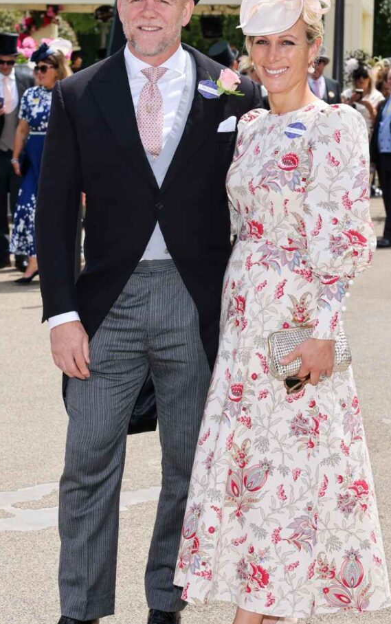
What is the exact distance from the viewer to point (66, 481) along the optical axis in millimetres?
4005

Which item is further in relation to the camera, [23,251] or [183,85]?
[23,251]

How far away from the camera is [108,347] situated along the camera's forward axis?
3962mm

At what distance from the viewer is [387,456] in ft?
20.9

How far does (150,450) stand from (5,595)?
79.8 inches

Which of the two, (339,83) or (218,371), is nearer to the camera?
(218,371)

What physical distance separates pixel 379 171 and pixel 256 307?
11616mm

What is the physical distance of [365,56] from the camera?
2446 cm

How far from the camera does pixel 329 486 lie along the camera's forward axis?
374 cm

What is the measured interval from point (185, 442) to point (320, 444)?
495 millimetres

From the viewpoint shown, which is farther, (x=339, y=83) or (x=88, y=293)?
(x=339, y=83)

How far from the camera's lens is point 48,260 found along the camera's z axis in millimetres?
3973

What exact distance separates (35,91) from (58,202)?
7883mm

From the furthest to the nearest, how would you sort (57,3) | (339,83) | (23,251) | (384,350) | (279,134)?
(57,3)
(339,83)
(23,251)
(384,350)
(279,134)

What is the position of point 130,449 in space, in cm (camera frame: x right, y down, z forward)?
(-31, 67, 653)

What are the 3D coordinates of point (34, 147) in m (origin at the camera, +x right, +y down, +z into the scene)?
(-1.40, -1.43, 11.72)

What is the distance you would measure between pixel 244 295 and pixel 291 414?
0.36 meters

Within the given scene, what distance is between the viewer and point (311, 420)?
3731 mm

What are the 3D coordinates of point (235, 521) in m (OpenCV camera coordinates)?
(0.11, 0.59, 3.78)

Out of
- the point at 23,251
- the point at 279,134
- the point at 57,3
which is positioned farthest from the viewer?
the point at 57,3

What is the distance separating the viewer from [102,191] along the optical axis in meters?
3.93

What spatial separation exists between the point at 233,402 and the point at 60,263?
665 millimetres

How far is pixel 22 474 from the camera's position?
5.98 metres
